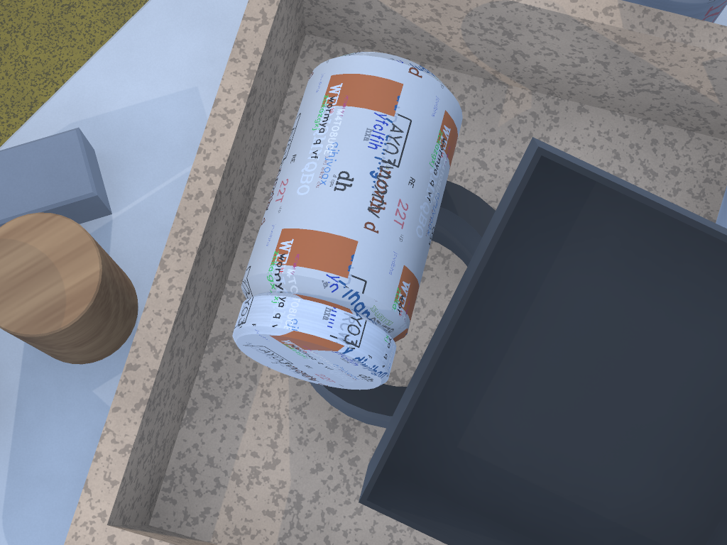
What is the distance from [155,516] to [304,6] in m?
0.23

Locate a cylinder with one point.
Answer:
[63, 289]

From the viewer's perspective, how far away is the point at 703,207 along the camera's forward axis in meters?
0.45

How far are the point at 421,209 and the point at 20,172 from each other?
0.19 m

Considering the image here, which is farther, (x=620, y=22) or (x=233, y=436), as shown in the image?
(x=233, y=436)

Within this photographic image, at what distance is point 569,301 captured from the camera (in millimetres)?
355

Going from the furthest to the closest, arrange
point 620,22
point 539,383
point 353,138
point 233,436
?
1. point 233,436
2. point 620,22
3. point 539,383
4. point 353,138

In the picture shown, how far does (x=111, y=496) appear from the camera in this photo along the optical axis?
1.127 feet

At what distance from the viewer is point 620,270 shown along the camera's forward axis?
35.0 cm

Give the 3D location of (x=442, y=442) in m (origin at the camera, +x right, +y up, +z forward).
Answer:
(0.030, -0.065, 0.373)

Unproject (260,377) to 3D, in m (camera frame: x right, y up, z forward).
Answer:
(-0.045, -0.046, 0.427)

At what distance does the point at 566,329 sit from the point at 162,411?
0.16 metres

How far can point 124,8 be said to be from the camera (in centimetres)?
137.9

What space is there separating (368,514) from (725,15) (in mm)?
292

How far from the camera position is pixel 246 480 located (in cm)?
41.6

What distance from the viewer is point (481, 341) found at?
36.2cm

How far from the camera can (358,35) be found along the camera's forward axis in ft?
1.49

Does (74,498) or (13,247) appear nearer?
(13,247)
